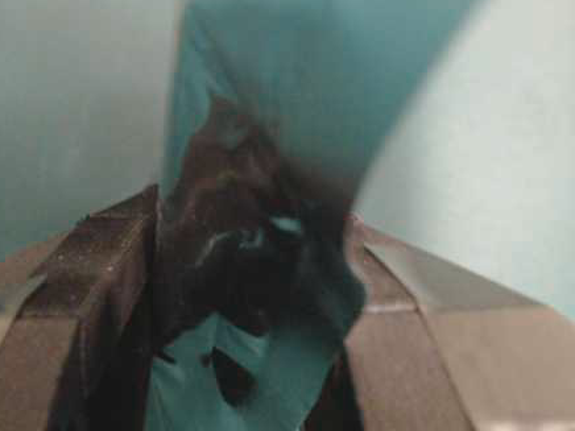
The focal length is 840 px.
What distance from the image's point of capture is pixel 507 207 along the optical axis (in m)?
0.18

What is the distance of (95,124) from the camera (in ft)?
0.56

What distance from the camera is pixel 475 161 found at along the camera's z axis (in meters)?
0.18

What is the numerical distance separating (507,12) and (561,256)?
60mm

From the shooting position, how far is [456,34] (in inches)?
7.72

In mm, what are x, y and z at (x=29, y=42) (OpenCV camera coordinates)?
(-54, -36, 173)

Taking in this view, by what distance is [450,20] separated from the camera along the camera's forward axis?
19.9 centimetres

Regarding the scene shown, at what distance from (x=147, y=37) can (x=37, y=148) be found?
0.112 feet

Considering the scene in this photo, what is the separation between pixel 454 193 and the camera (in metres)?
0.18

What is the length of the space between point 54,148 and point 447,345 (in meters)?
0.11

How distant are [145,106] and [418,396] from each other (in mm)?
115

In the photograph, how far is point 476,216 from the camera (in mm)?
178

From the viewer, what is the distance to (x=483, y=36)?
19.5 centimetres

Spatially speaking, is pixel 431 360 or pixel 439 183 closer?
pixel 431 360

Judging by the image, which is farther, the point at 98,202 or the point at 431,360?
the point at 98,202

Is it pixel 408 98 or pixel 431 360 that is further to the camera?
pixel 408 98

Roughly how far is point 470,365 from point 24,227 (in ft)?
0.36

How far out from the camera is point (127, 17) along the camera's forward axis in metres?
0.18

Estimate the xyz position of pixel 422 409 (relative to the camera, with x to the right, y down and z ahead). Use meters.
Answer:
(0.011, 0.016, 0.070)

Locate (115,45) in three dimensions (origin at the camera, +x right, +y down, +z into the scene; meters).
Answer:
(-0.037, -0.036, 0.176)

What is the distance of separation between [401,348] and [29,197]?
0.344 feet
